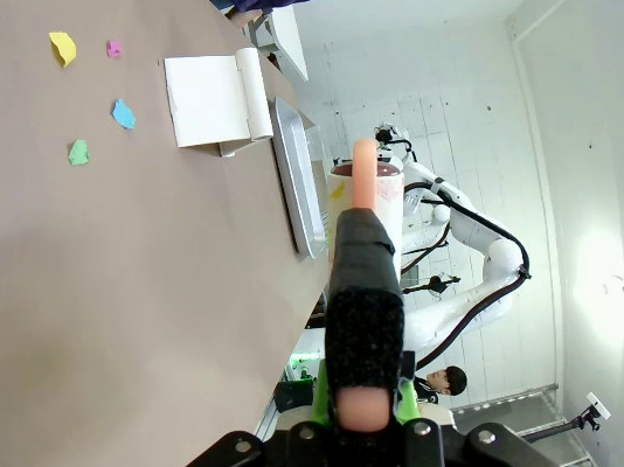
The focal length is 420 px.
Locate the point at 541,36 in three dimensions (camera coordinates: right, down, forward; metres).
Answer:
(1.846, -1.623, 2.840)

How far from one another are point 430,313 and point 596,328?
274.9 centimetres

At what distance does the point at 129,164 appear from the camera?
332mm

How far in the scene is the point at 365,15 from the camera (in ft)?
11.292

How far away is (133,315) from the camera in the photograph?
0.301 metres

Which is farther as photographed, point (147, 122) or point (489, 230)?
point (489, 230)

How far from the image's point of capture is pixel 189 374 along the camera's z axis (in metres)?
0.363

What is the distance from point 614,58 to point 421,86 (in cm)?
200.0

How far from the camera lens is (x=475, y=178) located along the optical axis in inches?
149.66

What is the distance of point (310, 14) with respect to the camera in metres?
3.441

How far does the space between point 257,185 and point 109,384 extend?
1.598ft

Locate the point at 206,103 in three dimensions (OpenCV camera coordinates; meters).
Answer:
(-0.117, -0.143, 0.442)

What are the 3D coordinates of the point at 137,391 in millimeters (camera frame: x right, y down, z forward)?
(-130, 115, 280)

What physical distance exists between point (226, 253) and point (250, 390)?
0.171 metres

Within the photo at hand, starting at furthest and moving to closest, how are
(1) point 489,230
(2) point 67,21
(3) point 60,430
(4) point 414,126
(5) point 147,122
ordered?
1. (4) point 414,126
2. (1) point 489,230
3. (5) point 147,122
4. (2) point 67,21
5. (3) point 60,430

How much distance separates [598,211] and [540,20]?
158.6 cm

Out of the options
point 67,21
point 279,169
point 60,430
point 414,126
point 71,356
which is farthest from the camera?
point 414,126

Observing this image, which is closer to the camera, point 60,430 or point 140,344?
point 60,430

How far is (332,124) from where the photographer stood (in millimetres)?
4066

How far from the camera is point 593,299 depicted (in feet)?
9.463

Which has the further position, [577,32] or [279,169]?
[577,32]

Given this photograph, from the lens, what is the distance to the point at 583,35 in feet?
7.339

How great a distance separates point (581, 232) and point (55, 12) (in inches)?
142.09
